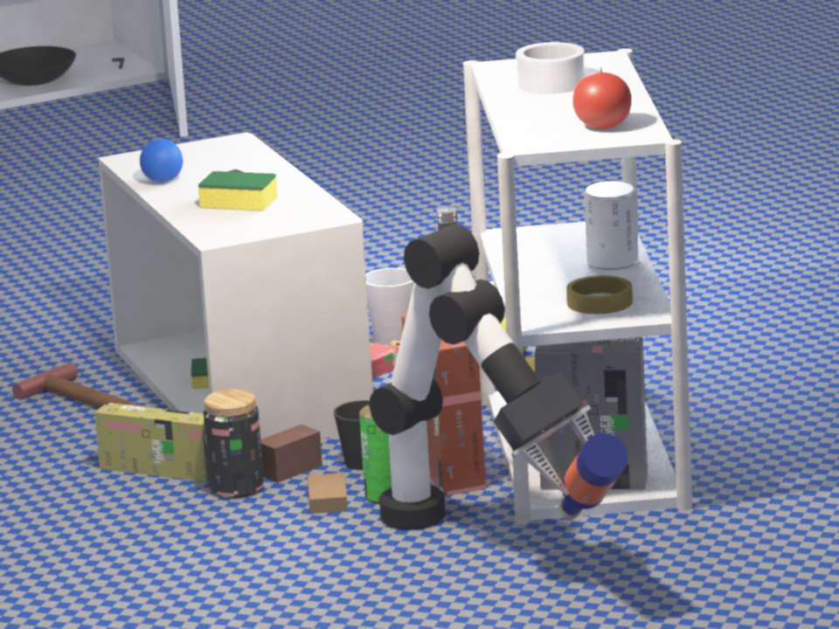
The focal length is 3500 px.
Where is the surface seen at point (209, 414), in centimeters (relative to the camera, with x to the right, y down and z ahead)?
(-29.7, 14.1, 494.2)

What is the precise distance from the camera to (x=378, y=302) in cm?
547.7

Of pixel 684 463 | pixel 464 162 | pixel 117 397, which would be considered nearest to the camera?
pixel 684 463

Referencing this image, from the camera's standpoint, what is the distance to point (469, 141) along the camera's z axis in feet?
16.765

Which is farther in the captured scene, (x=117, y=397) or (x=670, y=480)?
(x=117, y=397)

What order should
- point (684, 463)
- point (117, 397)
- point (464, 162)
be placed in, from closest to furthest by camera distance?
point (684, 463) → point (117, 397) → point (464, 162)

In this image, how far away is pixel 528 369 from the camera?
4631 mm

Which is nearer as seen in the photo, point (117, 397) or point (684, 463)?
point (684, 463)

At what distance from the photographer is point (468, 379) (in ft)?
16.044

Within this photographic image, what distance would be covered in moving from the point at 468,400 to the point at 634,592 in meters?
0.441

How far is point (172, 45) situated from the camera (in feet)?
21.549

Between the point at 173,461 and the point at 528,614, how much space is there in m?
0.716

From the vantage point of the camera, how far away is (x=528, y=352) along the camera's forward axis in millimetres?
5449

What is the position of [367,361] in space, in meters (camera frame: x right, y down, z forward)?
(-0.076, 0.069, 5.152)

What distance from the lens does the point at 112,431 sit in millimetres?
5068

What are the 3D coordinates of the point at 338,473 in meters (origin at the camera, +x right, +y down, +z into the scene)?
(-0.115, 0.227, 4.976)

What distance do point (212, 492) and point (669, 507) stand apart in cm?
65.4

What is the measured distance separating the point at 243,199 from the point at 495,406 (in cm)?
48.5

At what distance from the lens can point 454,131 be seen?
6.548m

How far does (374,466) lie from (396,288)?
61.4 centimetres

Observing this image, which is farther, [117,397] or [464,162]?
[464,162]

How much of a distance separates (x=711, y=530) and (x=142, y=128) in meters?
2.208

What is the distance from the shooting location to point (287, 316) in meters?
5.081
